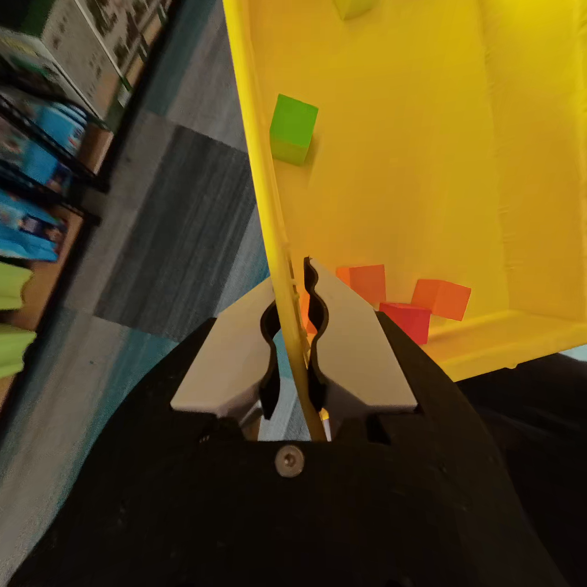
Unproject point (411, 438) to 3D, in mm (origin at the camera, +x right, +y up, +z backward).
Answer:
(28, -34, -58)

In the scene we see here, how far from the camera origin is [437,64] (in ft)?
0.606

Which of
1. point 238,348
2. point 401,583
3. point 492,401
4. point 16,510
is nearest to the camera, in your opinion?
point 401,583

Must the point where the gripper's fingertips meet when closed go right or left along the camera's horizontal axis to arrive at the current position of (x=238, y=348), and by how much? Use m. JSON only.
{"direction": "left", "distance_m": 0.018}

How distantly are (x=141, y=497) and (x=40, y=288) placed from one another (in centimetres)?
126.1

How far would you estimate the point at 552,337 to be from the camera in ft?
0.550

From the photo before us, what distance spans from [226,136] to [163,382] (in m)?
1.341

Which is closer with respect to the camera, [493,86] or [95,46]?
[493,86]

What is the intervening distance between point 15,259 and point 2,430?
25.67 inches

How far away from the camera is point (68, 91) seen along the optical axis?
2.658ft

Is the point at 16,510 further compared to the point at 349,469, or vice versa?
the point at 16,510

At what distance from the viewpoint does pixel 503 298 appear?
20.9 cm

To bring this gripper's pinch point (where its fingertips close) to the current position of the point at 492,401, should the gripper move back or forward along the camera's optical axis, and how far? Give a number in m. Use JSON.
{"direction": "forward", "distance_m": 0.176}

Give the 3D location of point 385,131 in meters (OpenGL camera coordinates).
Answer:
(0.069, 0.122, -0.184)

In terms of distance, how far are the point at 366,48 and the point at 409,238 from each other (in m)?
0.139

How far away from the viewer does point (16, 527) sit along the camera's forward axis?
3.018ft

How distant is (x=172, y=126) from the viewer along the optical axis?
1.114m

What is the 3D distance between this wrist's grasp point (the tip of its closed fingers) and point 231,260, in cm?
100.3

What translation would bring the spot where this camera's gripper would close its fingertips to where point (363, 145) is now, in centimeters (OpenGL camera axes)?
(5.2, 9.5, -3.1)

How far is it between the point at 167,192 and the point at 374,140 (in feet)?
3.762

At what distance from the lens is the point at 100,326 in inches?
39.84

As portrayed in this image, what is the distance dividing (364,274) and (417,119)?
0.128 m

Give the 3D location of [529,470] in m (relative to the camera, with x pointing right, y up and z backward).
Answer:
(0.229, -0.172, -0.239)

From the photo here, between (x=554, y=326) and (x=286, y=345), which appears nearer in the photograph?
(x=286, y=345)

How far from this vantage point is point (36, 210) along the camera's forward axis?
819mm

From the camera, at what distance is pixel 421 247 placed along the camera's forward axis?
197 mm

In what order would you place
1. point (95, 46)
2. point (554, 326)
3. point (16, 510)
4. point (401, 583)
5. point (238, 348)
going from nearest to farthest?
point (401, 583) < point (238, 348) < point (554, 326) < point (95, 46) < point (16, 510)
